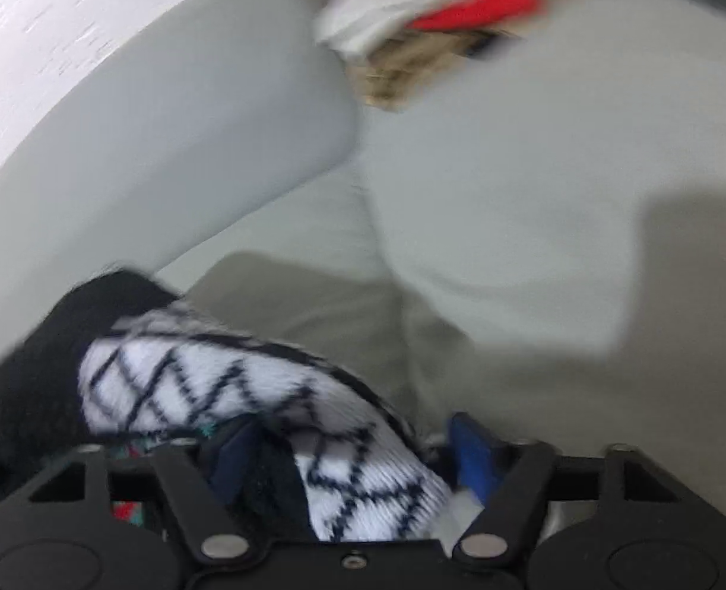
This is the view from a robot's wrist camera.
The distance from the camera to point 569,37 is 9.4 inches.
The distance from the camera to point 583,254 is 7.0 inches.
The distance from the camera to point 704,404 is 4.6 inches.
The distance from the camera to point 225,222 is 18.5 inches.
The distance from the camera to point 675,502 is 2.4 inches.
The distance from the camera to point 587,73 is 8.5 inches.
